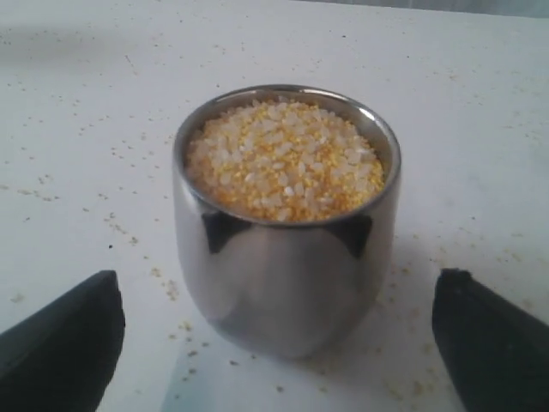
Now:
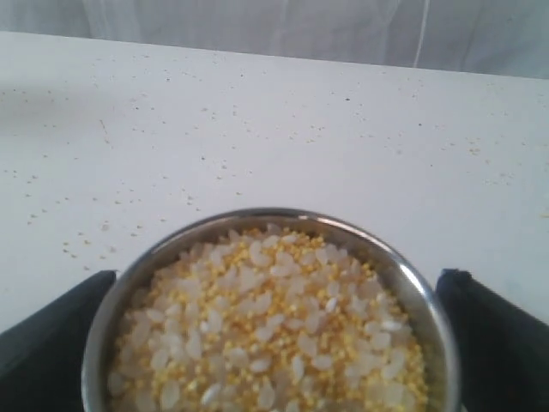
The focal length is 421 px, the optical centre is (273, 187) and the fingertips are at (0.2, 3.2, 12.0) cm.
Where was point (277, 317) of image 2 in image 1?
[288, 144]
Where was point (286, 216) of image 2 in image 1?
[292, 91]
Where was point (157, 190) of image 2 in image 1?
[181, 110]
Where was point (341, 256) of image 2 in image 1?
[330, 115]
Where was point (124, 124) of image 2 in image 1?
[147, 58]
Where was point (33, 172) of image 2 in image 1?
[76, 97]
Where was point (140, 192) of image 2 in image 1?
[168, 112]
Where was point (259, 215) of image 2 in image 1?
[273, 90]
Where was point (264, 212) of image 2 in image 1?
[276, 88]
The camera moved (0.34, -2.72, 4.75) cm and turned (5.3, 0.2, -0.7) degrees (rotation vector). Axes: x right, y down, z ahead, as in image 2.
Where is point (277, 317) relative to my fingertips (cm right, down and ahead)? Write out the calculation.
In image 1: (288, 144)
Lens distortion: small
Corrected for the turn = (288, 144) rotated by (-5.3, -0.2, 0.7) degrees = (287, 183)
Shift in y = 183 - 317 = -134 px
Pixels from centre = 183 - 187 = -4 px
Depth = (focal length · move down - pixels from centre · move ahead) / shift = (421 · (-2.72) - (-4) · 4.75) / (-134) = (-1145.12 - (-19)) / (-134) = -1126.12 / (-134) = 8.4 cm
Right of the camera = (x - centre x) · depth / focal length = (277 - 273) · 8.4 / 421 = 0.1 cm
Down from the camera = (y - centre y) · depth / focal length = (317 - 187) · 8.4 / 421 = 2.6 cm
From the fingertips = (right, down, depth) - fingertips = (0.1, 2.6, 8.4) - (0.2, 3.2, 12.0) = (-0.1, -0.6, -3.6) cm
Between the fingers? maybe
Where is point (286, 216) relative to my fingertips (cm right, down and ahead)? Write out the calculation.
In image 1: (292, 91)
Lens distortion: small
Corrected for the turn = (292, 91) rotated by (-5.3, -0.2, 0.7) degrees = (291, 131)
Shift in y = 131 - 216 = -85 px
Pixels from centre = 131 - 187 = -56 px
Depth = (focal length · move down - pixels from centre · move ahead) / shift = (421 · (-2.72) - (-56) · 4.75) / (-85) = (-1145.12 - (-266)) / (-85) = -879.12 / (-85) = 10.3 cm
Right of the camera = (x - centre x) · depth / focal length = (286 - 273) · 10.3 / 421 = 0.3 cm
Down from the camera = (y - centre y) · depth / focal length = (216 - 187) · 10.3 / 421 = 0.7 cm
From the fingertips = (right, down, depth) - fingertips = (0.3, 0.7, 10.3) - (0.2, 3.2, 12.0) = (0.1, -2.5, -1.7) cm
Between the fingers? no
